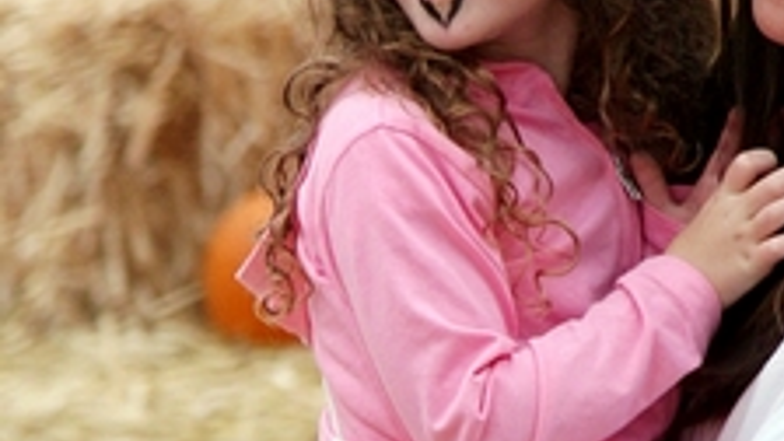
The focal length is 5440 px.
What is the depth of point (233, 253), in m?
11.711
